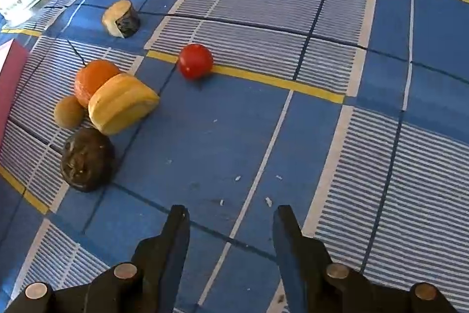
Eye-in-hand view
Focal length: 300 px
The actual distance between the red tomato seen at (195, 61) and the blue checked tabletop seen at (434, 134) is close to 0.170 meters.
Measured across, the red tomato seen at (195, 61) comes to 0.026 meters.
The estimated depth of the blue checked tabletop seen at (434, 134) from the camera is 0.163 meters.
